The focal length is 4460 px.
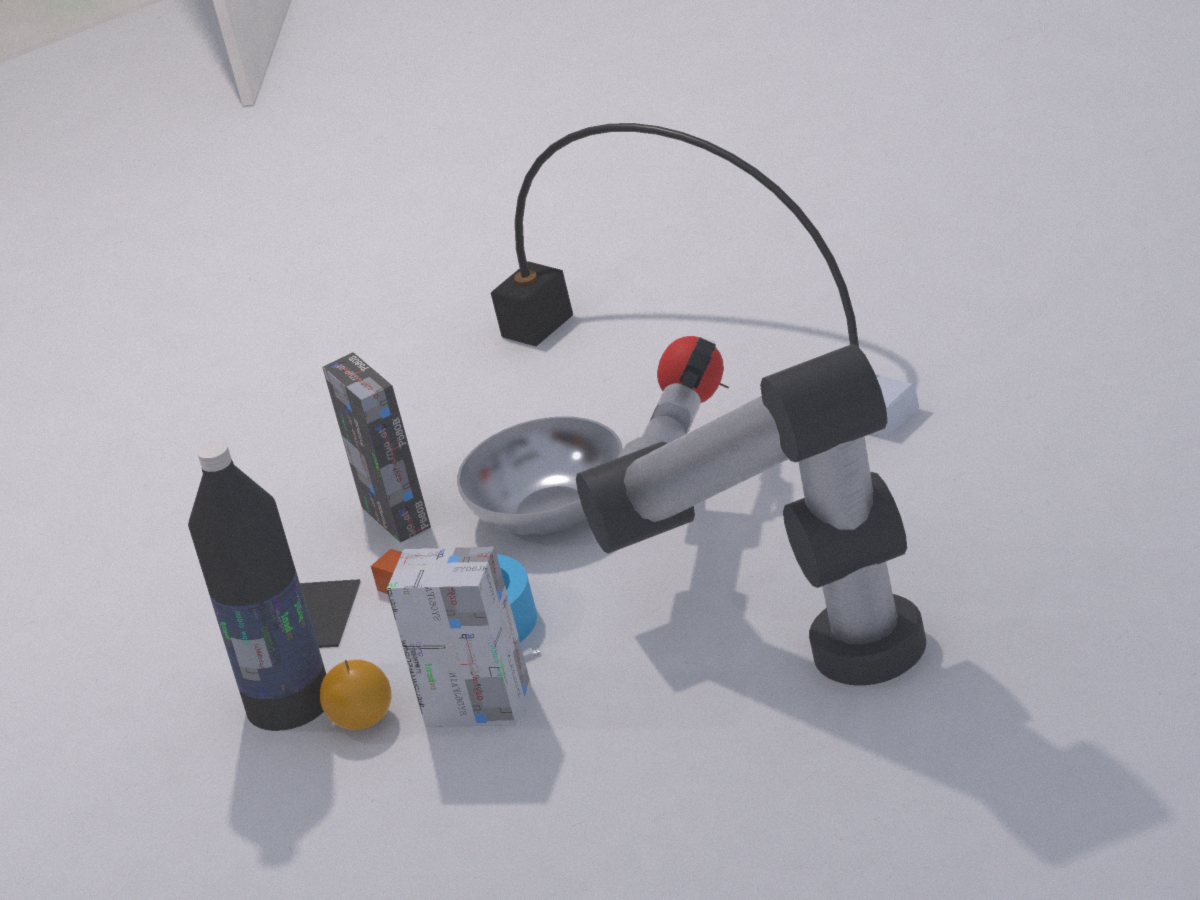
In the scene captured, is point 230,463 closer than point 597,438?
Yes

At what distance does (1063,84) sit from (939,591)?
38.00 inches

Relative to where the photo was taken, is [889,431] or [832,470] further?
[889,431]

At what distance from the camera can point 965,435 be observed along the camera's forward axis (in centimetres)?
459.1

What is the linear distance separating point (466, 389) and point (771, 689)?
27.61 inches

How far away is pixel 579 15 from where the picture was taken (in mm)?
5513

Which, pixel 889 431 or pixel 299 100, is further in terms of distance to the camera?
pixel 299 100

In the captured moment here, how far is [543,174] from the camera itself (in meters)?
5.208

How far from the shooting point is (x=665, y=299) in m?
4.926

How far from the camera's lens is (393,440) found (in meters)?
4.578

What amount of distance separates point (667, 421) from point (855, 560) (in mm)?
353

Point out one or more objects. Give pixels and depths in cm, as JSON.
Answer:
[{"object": "box", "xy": [376, 446], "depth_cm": 457.1}, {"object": "bowl", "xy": [534, 473], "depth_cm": 467.3}]

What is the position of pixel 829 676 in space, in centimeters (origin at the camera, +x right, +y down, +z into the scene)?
(22.1, 21.8, 428.8)

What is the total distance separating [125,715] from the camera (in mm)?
4481

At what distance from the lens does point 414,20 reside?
220.08 inches

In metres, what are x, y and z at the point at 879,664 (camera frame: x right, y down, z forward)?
(0.267, 0.205, 4.259)

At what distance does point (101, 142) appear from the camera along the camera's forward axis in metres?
5.491

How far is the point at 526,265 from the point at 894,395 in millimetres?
494
